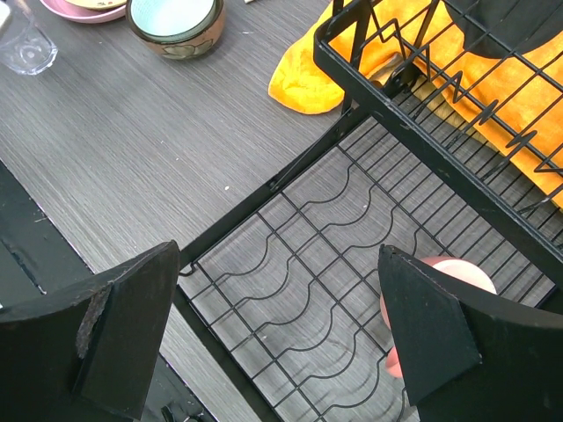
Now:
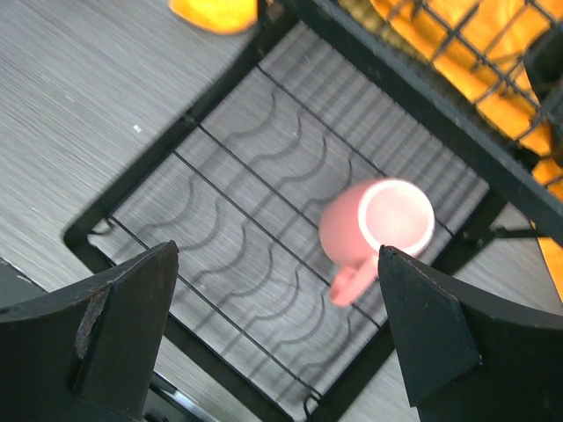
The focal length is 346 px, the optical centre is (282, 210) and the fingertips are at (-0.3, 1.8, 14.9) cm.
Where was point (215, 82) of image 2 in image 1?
[299, 155]
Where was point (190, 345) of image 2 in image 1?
[247, 391]
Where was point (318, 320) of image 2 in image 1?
[371, 389]
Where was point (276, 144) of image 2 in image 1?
[347, 214]
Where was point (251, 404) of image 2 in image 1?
out of view
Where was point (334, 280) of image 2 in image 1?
[391, 349]
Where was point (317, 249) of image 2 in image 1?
[377, 317]
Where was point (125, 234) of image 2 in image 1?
[205, 279]
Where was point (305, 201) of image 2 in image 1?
[369, 269]
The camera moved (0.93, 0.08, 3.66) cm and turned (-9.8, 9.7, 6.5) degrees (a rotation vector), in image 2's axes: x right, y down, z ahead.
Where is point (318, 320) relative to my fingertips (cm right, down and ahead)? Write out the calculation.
In image 1: (371, 389)
Lens distortion: small, but the shift is too small to rely on once the turn is undone
Depth ≈ 35.0 cm
Right of the camera = (x - centre x) · depth / focal length = (318 - 282) · 35.0 / 346 = 3.6 cm
Down from the camera = (y - centre y) · depth / focal length = (320 - 210) · 35.0 / 346 = 11.1 cm
From the fingertips = (right, down, depth) - fingertips = (3.6, 11.1, 35.0) - (-0.3, 1.8, 14.9) = (3.9, 9.3, 20.1) cm
Would closing now pinch that exact spot? no
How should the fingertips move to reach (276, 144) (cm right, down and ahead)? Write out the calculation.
In image 1: (347, 214)
Lens distortion: small
Without the rotation = (347, 214) rotated by (9.8, -9.7, -6.5) degrees = (285, 151)
Shift in x = 285 - 276 = 9 px, too small to triangulate
Depth ≈ 36.6 cm
Right of the camera = (x - centre x) · depth / focal length = (276 - 282) · 36.6 / 346 = -0.6 cm
Down from the camera = (y - centre y) · depth / focal length = (144 - 210) · 36.6 / 346 = -7.0 cm
From the fingertips = (right, down, depth) - fingertips = (-0.6, -7.0, 36.6) - (-0.3, 1.8, 14.9) = (-0.3, -8.8, 21.7) cm
Would closing now pinch that exact spot? no
